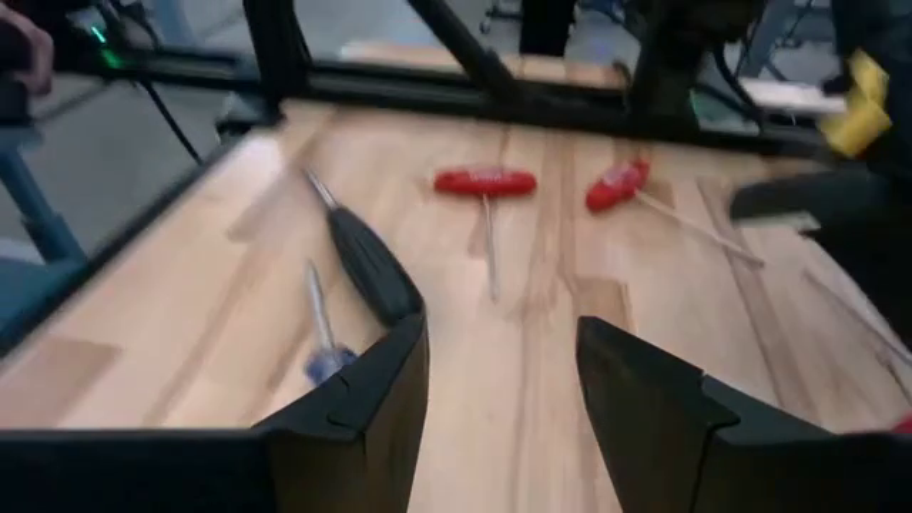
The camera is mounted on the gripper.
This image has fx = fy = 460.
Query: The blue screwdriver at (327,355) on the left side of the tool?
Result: yes
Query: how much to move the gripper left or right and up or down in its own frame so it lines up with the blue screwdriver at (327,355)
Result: left: 7.5cm, then down: 6.3cm
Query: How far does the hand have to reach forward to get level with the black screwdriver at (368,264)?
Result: 14.1cm
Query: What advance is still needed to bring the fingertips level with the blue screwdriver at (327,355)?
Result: 9.1cm
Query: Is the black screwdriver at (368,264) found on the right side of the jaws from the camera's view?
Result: no
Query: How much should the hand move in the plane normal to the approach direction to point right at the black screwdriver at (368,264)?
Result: left: 6.3cm, then down: 3.6cm
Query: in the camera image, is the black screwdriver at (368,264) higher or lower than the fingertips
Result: higher
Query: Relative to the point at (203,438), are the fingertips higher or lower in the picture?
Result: higher
